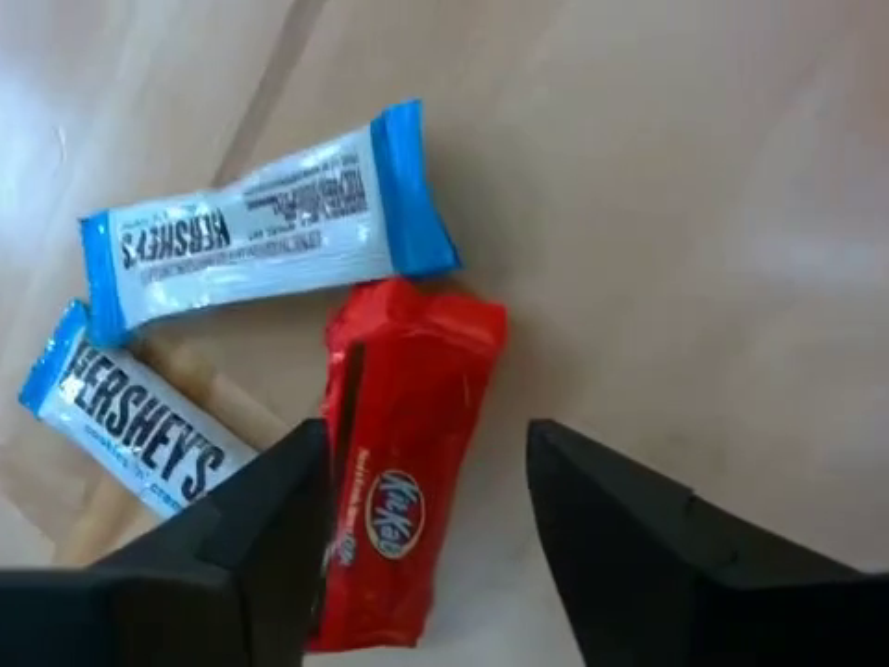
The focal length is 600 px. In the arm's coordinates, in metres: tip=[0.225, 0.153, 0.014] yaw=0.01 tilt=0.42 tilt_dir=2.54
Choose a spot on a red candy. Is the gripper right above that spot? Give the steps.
Red candy: at (406, 417)
Where the gripper would land: (439, 435)
Error right in the picture: about -0.006 m
Error up in the picture: about 0.003 m
Picture right, in the arm's axes = (cos(yaw), sin(yaw)) = (cos(0.01), sin(0.01)) = (1.000, 0.010)
Picture up, in the arm's axes = (-sin(yaw), cos(yaw)) = (-0.010, 1.000)
Move = error right * picture right + error up * picture up = -0.006 * (1.000, 0.010) + 0.003 * (-0.010, 1.000) = (-0.006, 0.003) m
Goal = tip + move = (0.225, 0.153) + (-0.006, 0.003) = (0.219, 0.156) m
Distance to move = sqrt((-0.006)^2 + 0.003^2) = 0.007 m
Lined up (within 0.02 m)? 0.007 < 0.02, so yes
